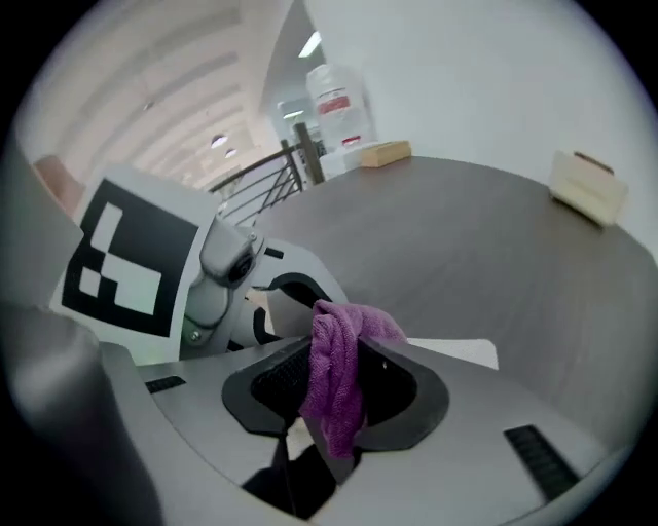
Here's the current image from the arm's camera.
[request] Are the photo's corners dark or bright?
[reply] The corners are dark, as the wide-angle lens leaves a black rounded border.
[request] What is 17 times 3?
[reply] It's 51.
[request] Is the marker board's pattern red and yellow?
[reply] No, the pattern on the marker board is black and white.
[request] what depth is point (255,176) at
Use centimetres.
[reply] 189.1
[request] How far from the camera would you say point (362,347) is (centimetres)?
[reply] 9.0
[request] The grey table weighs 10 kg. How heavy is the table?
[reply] The table weighs 10 kg.
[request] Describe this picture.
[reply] A fisheye view from a gripper shows a purple cloth held in its jaws beside a grey table, with a black and white marker on the left and a railing and white walls in the background.
